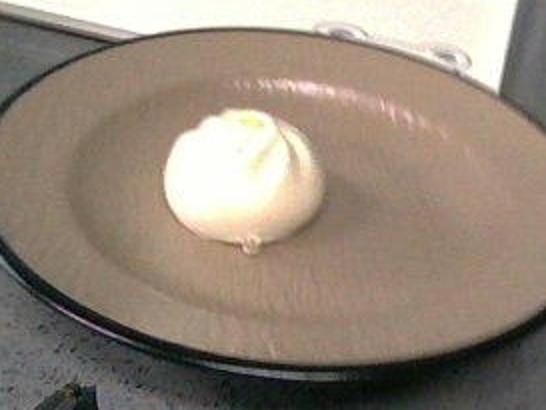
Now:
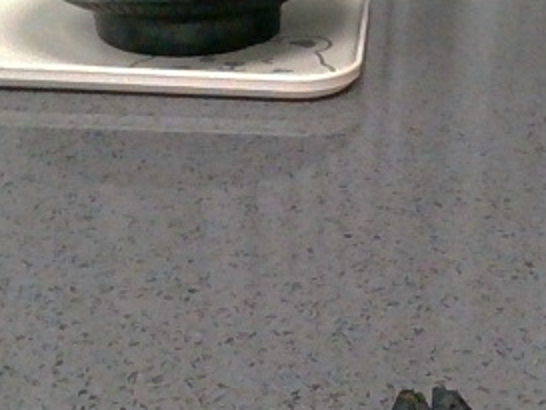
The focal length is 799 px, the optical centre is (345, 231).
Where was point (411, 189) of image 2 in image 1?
hidden
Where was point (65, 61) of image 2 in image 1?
hidden
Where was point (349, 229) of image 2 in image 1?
hidden
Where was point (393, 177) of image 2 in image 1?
hidden
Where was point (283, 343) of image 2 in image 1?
hidden
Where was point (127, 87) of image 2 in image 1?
hidden
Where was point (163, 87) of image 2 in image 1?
hidden
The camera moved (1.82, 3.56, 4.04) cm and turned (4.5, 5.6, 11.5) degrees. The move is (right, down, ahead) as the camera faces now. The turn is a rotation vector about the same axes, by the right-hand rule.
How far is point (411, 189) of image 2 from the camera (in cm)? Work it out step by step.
In image 1: hidden, so can't triangulate
Estimated depth ≈ 32.5 cm
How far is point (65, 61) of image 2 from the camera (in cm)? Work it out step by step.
In image 1: hidden, so can't triangulate
Estimated depth ≈ 44.7 cm
